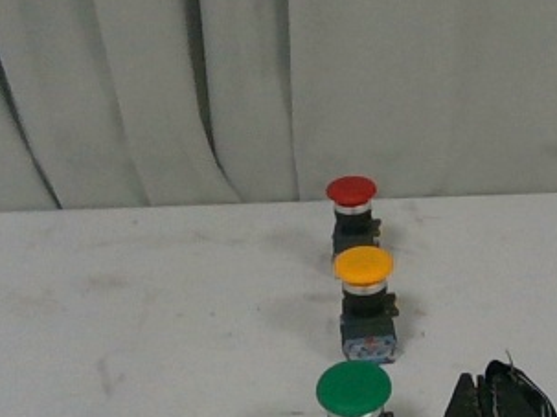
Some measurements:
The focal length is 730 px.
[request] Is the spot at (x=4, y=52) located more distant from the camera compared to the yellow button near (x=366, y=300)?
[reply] yes
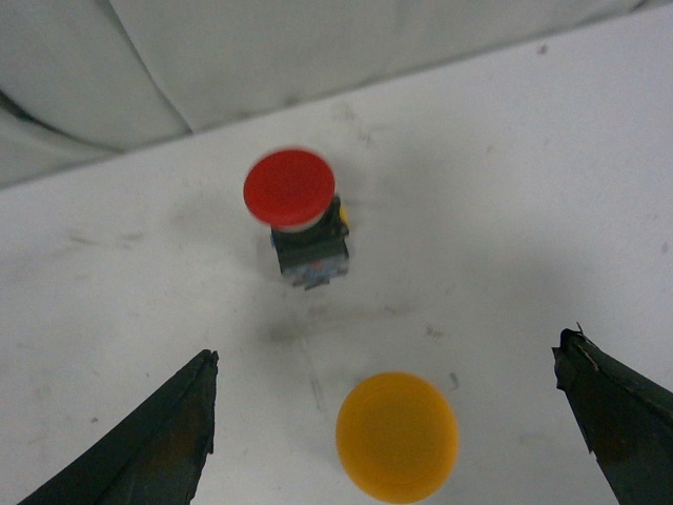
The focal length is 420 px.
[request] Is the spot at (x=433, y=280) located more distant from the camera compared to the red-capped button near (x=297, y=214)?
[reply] yes
